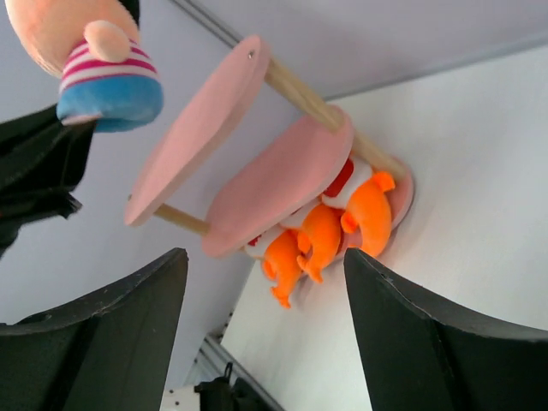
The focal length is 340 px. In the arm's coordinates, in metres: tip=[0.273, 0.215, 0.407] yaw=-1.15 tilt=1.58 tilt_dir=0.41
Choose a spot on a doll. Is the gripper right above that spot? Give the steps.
Doll: pixel (356, 192)
Going straight down, the gripper lands at: (544, 392)
Gap right in the image ≈ -0.101 m
Gap up in the image ≈ 0.293 m
Image right, in the arm's axes = (cos(yaw), sin(yaw)) = (cos(-1.15), sin(-1.15)) = (0.408, -0.913)
Image up, in the arm's axes = (-sin(yaw), cos(yaw)) = (0.913, 0.408)
Move = gap right × image right + gap up × image up = -0.101 × (0.408, -0.913) + 0.293 × (0.913, 0.408) = (0.226, 0.212) m
New position = tip + move = (0.273, 0.215) + (0.226, 0.212) = (0.499, 0.427) m
Distance to move = √(0.226² + 0.212²) = 0.310 m
Lined up (within 0.02 m)? 0.310 ≥ 0.02, so no
